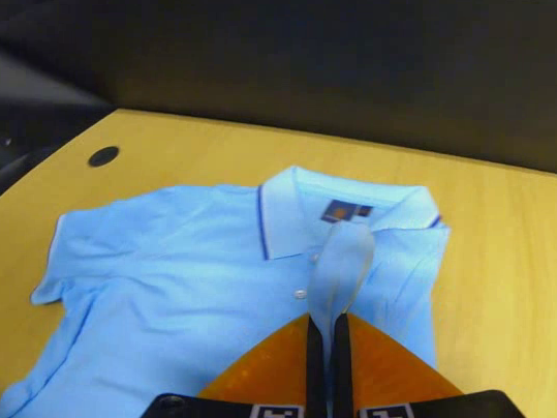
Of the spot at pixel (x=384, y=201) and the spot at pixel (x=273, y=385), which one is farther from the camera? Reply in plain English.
the spot at pixel (x=384, y=201)
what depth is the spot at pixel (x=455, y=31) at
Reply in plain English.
The depth is 20.7 cm.
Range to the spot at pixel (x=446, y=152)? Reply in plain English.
The depth is 33.9 cm.
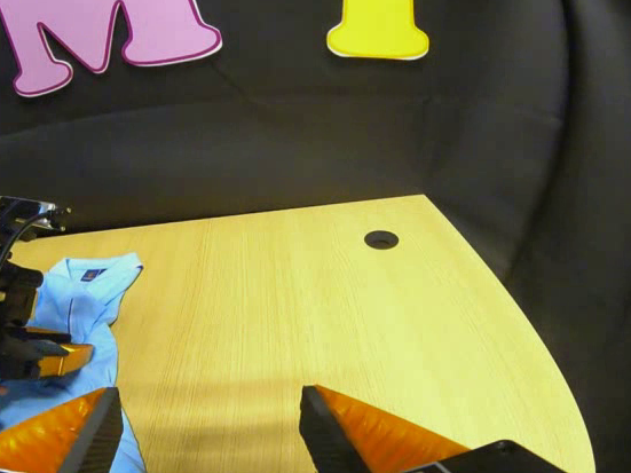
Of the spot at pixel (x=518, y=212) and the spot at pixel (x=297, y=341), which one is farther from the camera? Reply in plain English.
the spot at pixel (x=518, y=212)
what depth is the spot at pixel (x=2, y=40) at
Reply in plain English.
The depth is 32.1 cm.
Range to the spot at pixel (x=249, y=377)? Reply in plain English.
The depth is 35.7 cm.
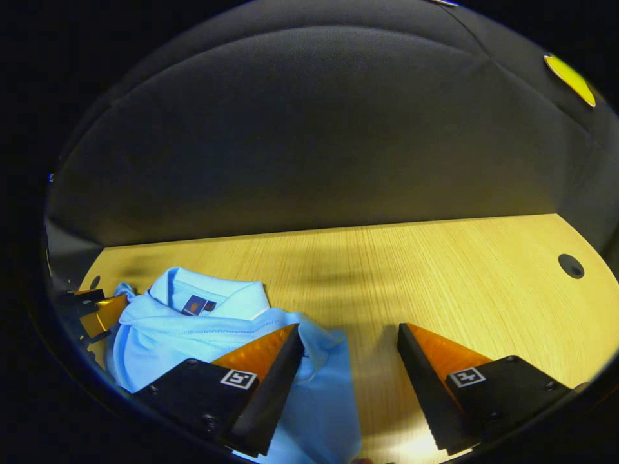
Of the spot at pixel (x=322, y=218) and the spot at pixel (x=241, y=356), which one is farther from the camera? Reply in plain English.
the spot at pixel (x=322, y=218)
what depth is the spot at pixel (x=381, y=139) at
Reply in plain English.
The depth is 17.1 cm.
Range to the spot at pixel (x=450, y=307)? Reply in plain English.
The depth is 14.4 cm.
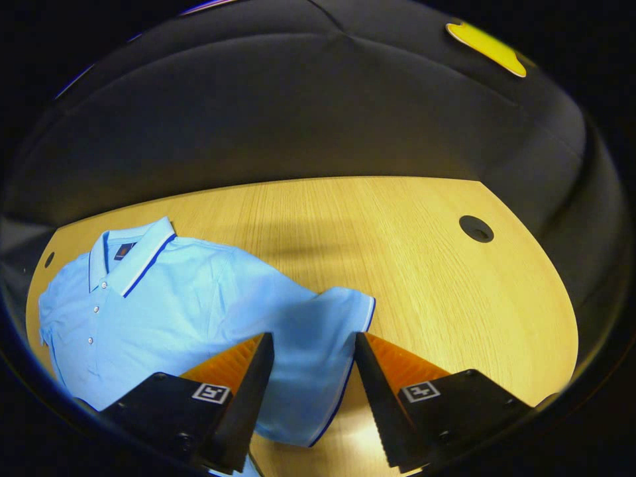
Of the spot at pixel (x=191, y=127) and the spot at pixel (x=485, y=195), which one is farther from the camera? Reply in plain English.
the spot at pixel (x=485, y=195)
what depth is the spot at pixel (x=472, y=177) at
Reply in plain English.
The depth is 32.6 cm.
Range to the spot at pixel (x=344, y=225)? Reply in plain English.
The depth is 23.8 cm.
